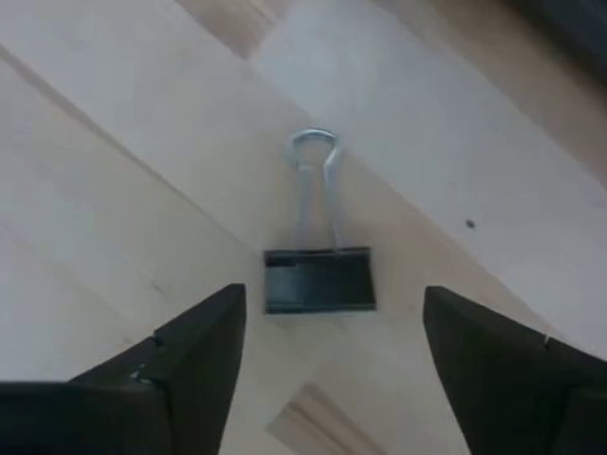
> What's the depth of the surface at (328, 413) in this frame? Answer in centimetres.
~13.7 centimetres
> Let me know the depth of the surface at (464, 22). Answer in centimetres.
~12.5 centimetres
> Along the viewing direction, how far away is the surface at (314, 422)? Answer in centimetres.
~13.7 centimetres
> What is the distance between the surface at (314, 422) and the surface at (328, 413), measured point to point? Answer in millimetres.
~6 millimetres
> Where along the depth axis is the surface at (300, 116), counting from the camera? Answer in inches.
~5.0 inches
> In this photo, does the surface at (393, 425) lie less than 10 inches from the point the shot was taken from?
Yep
